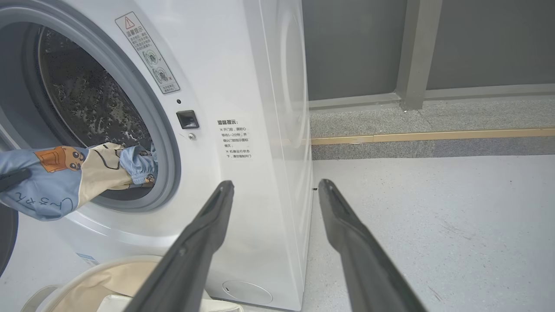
Measured from the camera, the yellow floor strip located at (x=433, y=135) is 83 centimetres away.
Given point (x=47, y=262) and point (x=432, y=272), the farther one from the lens is point (x=47, y=262).
The camera sees point (x=272, y=80) at a depth of 24 centimetres.
The distance between the lens and point (x=178, y=170) is 31 centimetres.
A string stretched from the yellow floor strip located at (x=433, y=135) to point (x=212, y=167) would measure 90 centimetres.
Checking point (x=212, y=167) against point (x=504, y=27), the farther from the camera turns out to be point (x=504, y=27).
